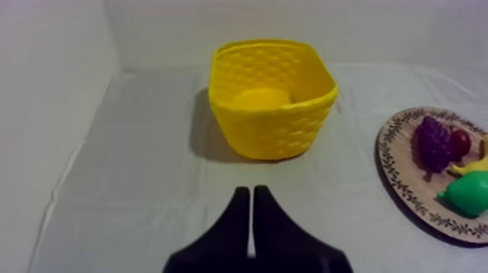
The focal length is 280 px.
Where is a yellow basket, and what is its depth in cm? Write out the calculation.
Position in the image: (270, 132)
Opposite edges: (209, 99), (334, 99)
Apparent size = 334 - 209 = 125 px
True size ≈ 17.6 cm
Distance = focal length · true size / apparent size = 280 · 17.6 / 125 = 39.4 cm
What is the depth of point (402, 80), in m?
0.616
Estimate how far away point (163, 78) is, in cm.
66.8
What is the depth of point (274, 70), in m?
0.569
